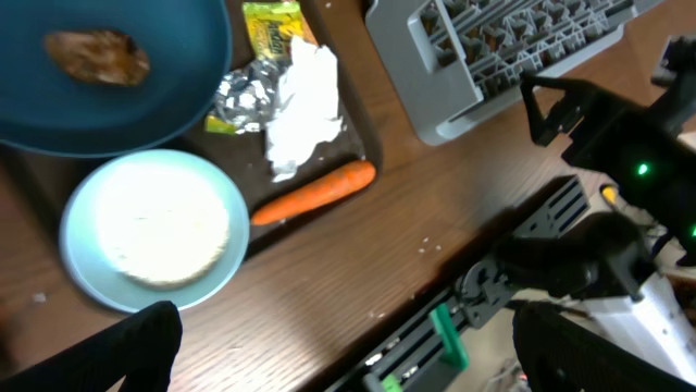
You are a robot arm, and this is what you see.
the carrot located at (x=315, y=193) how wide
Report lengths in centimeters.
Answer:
I'd estimate 2.5 cm.
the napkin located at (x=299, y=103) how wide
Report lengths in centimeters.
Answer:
I'd estimate 6.5 cm.
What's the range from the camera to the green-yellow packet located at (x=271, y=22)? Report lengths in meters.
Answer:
Close to 0.347 m.
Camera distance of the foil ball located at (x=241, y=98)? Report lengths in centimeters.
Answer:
The foil ball located at (x=241, y=98) sits about 32.8 cm away.
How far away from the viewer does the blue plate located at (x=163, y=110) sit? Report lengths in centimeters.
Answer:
Estimated at 29.6 cm.
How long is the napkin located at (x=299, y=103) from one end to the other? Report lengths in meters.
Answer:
Somewhere around 0.129 m.
